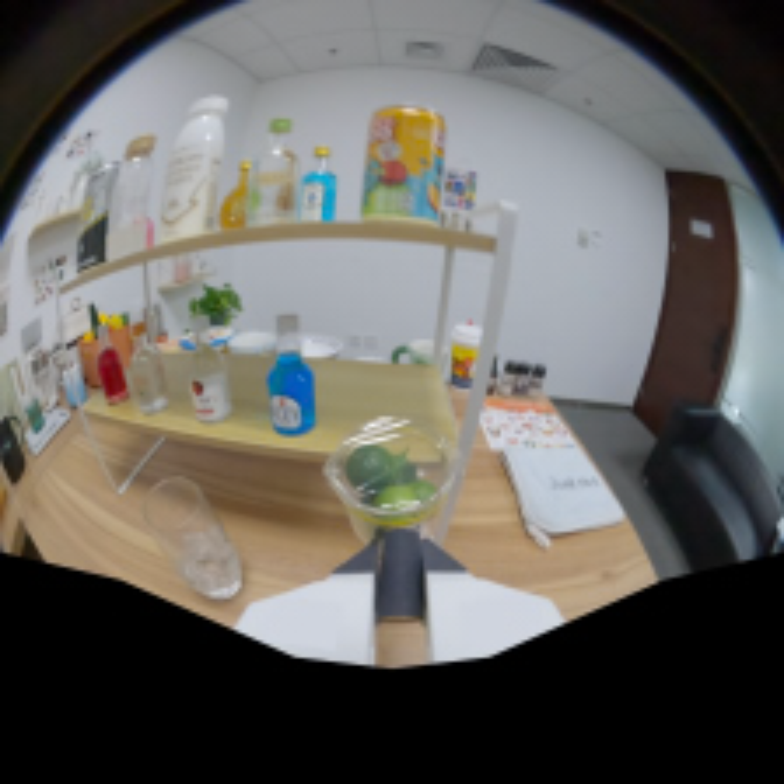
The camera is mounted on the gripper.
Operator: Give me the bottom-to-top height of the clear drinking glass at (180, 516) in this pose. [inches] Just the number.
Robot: 5.3
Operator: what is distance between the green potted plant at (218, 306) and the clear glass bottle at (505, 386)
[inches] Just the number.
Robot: 51.6
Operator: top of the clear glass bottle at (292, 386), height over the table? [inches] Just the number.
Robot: 9.9
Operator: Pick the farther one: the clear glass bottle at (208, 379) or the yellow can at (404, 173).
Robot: clear glass bottle
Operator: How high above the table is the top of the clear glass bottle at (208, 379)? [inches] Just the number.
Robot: 9.5
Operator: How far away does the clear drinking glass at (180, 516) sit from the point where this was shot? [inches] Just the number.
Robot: 8.7
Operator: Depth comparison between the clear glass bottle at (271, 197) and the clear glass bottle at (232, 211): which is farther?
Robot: clear glass bottle at (232, 211)
